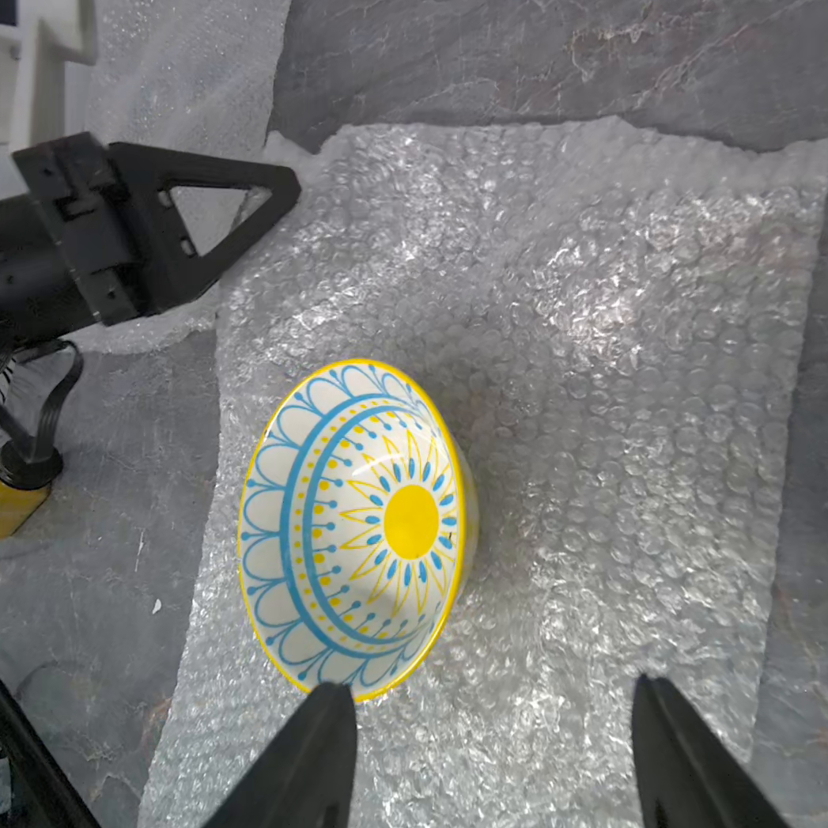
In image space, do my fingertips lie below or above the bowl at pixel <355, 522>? Below.
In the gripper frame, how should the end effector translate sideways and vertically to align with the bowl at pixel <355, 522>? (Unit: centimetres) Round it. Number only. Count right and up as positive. -7, -7
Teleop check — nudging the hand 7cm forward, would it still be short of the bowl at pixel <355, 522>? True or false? True.
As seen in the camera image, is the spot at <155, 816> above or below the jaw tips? Below.
